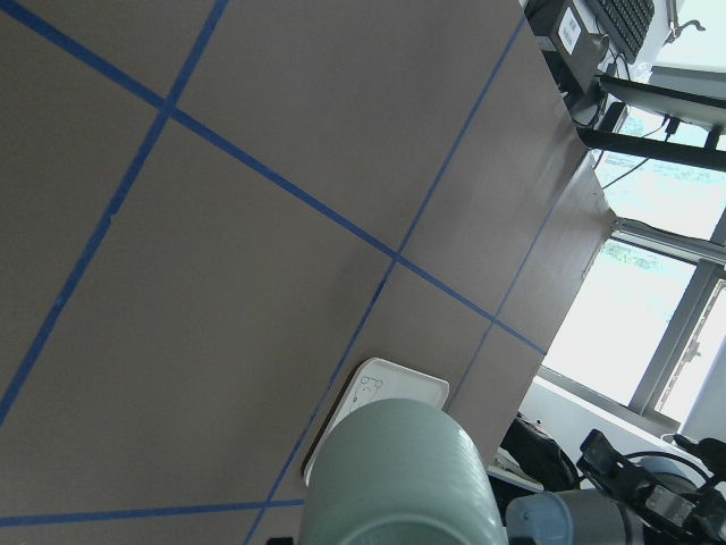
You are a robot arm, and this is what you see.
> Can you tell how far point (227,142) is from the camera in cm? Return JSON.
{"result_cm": 49.8}
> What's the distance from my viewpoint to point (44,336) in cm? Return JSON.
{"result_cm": 44.1}
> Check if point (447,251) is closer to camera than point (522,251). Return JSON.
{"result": true}
